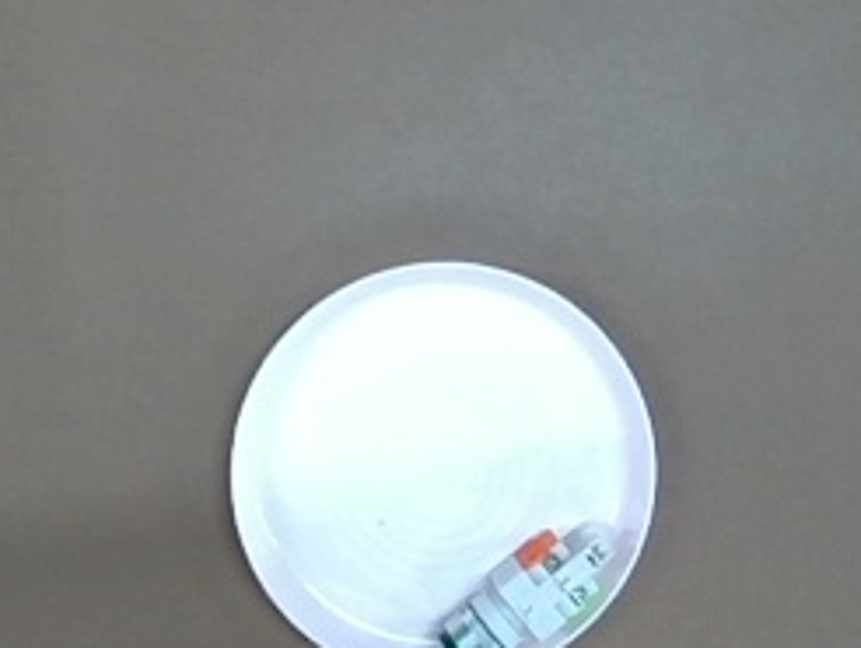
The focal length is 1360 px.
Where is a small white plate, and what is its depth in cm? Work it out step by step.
Location: (446, 415)
Edge pixels: (232, 472), (656, 472)
Apparent size = 656 - 232 = 424 px
True size ~ 18.5 cm
Depth = focal length * true size / apparent size = 1360 * 18.5 / 424 = 59.3 cm
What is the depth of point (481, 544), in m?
0.605
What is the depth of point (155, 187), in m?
0.591
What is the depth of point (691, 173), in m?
0.587
